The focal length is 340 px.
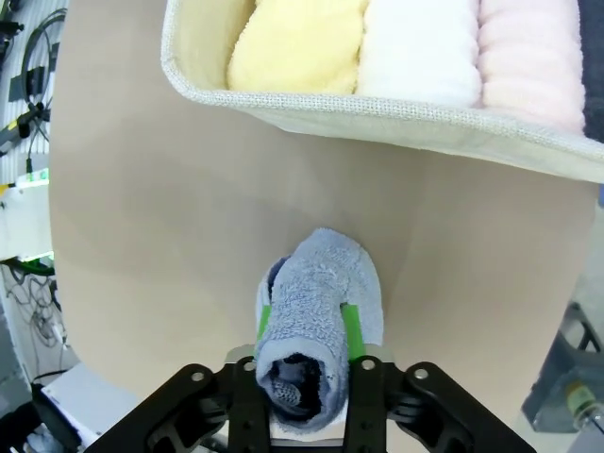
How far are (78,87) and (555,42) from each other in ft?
1.462

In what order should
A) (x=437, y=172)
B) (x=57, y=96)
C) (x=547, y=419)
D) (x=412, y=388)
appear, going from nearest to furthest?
1. (x=412, y=388)
2. (x=437, y=172)
3. (x=57, y=96)
4. (x=547, y=419)

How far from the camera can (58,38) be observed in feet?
1.552

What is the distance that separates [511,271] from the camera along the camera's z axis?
242 mm

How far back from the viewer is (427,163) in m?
0.243

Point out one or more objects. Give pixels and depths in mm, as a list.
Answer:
- yellow roll [293,42]: 164 mm

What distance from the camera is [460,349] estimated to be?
26.8 centimetres

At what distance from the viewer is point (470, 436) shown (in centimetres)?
6.9

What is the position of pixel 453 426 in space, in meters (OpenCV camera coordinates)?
(0.040, 0.052, 0.076)

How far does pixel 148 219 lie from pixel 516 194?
1.100 ft

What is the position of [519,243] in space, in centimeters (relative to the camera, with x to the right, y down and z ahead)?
(17.3, 0.7, 23.5)

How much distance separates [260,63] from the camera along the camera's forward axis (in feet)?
0.555

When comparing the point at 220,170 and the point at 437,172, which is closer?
the point at 437,172

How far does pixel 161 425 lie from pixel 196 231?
0.247 m

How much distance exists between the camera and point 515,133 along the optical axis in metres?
0.100

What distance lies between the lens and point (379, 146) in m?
0.250

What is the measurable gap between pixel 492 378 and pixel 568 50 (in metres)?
0.275

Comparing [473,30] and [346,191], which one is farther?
[346,191]
